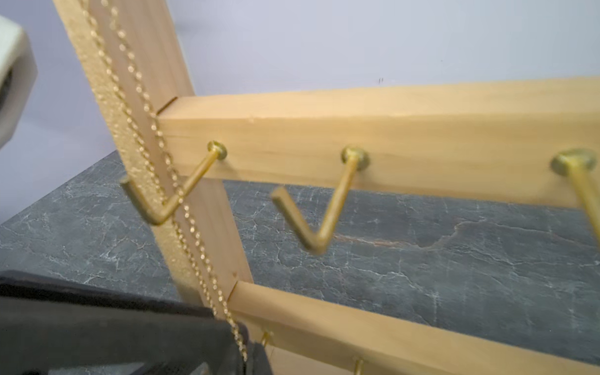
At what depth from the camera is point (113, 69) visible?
8.1 centimetres

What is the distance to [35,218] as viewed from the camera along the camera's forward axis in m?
0.387

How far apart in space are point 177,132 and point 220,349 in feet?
0.207

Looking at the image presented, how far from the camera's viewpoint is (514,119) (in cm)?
7.0

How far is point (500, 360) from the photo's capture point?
0.127 m

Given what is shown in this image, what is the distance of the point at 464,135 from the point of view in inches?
2.92

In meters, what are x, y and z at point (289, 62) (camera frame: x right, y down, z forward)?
(-0.018, -0.174, 0.496)

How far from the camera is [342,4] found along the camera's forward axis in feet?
1.381

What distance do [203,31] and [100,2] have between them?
53.3 cm

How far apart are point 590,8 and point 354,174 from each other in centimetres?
36.0

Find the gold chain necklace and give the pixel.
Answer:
(167, 159)

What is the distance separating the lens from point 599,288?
0.251 metres

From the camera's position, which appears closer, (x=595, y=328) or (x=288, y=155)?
(x=288, y=155)

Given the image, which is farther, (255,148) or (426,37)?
(426,37)

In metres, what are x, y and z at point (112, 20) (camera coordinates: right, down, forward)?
(-0.049, -0.041, 0.079)

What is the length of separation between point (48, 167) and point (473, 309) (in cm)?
56.3

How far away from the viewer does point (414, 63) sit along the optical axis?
1.362 ft

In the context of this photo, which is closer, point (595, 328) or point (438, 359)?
point (438, 359)
